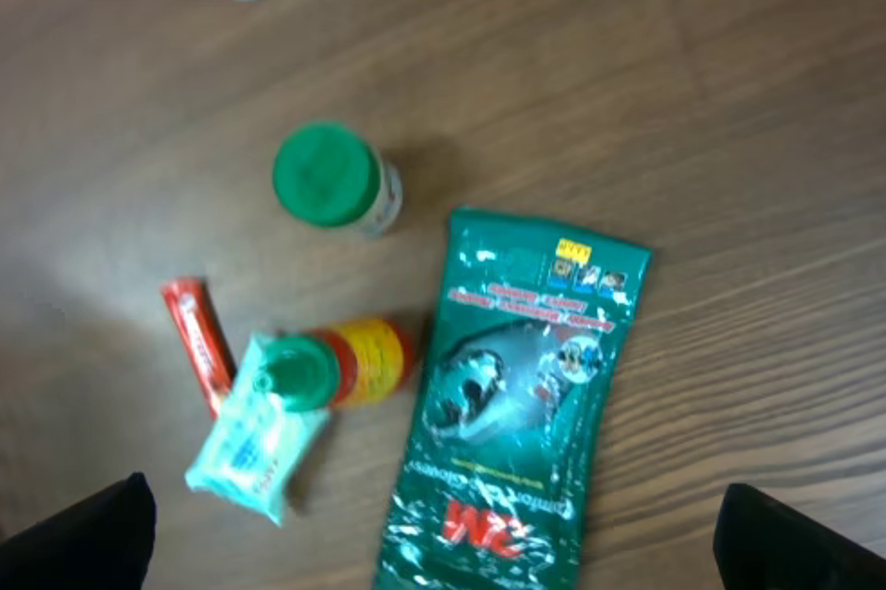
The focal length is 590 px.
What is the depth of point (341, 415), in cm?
44.9
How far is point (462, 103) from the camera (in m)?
0.44
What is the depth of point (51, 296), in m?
0.51
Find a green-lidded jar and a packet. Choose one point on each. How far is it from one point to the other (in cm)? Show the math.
Green-lidded jar: at (334, 179), depth: about 36.7 cm
Packet: at (542, 278), depth: about 39.9 cm
Offset in the image plane: about 14.9 cm
Depth offset = 39.9 - 36.7 = 3.2 cm
Distance = sqrt(offset in the image plane^2 + depth offset^2) = sqrt(14.9^2 + 3.2^2) = 15.2 cm
